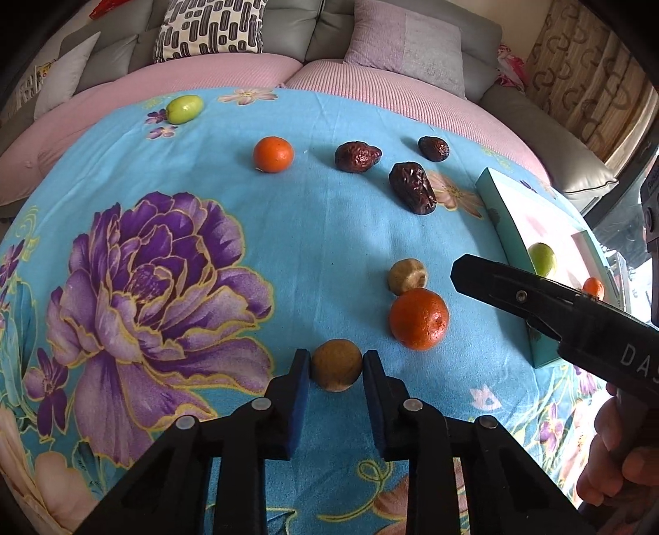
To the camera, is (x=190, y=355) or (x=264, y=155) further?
(x=264, y=155)

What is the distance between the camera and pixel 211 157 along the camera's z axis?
0.193 m

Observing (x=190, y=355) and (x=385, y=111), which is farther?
(x=385, y=111)

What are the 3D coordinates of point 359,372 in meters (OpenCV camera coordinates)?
(0.012, 0.039, 0.116)

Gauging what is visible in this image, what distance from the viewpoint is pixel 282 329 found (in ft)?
0.437

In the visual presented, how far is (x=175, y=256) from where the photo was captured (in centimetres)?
13.9

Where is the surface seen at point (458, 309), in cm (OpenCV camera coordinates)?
(8.8, 1.3, 16.3)

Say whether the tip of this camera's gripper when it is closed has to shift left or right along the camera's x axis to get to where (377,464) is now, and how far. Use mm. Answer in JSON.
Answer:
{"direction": "right", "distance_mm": 22}

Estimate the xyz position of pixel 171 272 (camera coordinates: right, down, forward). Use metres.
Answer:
(-0.100, -0.011, 0.133)

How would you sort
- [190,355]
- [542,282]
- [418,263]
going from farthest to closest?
[418,263], [190,355], [542,282]

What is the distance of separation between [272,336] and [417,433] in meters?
0.089

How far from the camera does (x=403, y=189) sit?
0.198 metres

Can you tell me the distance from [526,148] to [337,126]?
618 millimetres

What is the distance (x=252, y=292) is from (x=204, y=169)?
5.28 inches

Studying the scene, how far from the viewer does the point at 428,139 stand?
0.258 meters

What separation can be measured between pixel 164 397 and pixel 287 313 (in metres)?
0.083

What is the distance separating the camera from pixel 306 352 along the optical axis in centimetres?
11.6

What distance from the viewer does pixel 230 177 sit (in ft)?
0.602

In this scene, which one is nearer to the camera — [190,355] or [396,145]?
[190,355]

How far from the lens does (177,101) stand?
0.655 ft

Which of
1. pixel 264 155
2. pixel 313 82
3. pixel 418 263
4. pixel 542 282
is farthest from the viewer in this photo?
pixel 313 82

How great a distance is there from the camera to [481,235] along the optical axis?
0.213m

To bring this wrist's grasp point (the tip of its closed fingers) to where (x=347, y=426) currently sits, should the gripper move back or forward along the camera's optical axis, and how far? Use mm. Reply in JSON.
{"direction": "back", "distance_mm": 18}

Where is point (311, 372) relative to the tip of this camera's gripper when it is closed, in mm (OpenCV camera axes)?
(-11, 5, -13)

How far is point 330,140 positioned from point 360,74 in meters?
0.420

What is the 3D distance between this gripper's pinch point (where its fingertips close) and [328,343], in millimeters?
15

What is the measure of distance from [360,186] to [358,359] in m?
0.154
